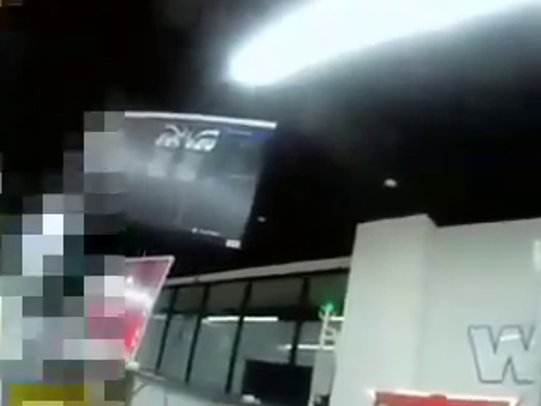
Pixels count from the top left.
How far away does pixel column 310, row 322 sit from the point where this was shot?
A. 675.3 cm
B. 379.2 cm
B. 379.2 cm

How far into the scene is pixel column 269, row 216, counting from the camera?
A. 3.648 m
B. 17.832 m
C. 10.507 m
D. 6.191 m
A. 3.648 m

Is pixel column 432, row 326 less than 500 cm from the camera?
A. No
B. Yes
B. Yes

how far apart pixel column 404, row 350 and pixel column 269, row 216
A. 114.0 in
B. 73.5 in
B. 73.5 in

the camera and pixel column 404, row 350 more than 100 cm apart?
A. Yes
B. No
A. Yes

